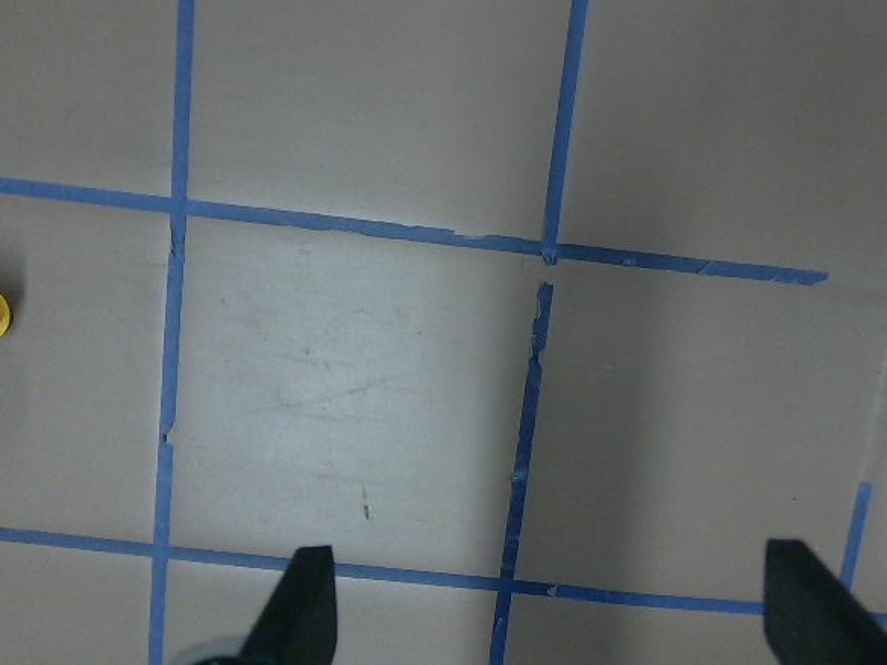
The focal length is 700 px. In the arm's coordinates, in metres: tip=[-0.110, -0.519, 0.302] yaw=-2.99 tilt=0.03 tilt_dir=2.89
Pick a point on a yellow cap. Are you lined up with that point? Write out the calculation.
Yellow cap: at (5, 308)
Going straight down, the gripper lands at: (500, 332)
Offset right in the picture ≈ -0.323 m
Offset up in the picture ≈ 0.025 m
Picture right, in the arm's axes = (cos(yaw), sin(yaw)) = (cos(-2.99), sin(-2.99)) = (-0.989, -0.151)
Picture up, in the arm's axes = (-sin(yaw), cos(yaw)) = (0.151, -0.989)
Move = offset right × picture right + offset up × picture up = -0.323 × (-0.989, -0.151) + 0.025 × (0.151, -0.989) = (0.323, 0.024) m
New position = tip + move = (-0.110, -0.519) + (0.323, 0.024) = (0.213, -0.495) m
Distance to move = √(0.323² + 0.024²) = 0.324 m
Lined up (within 0.02 m)? 0.324 ≥ 0.02, so no
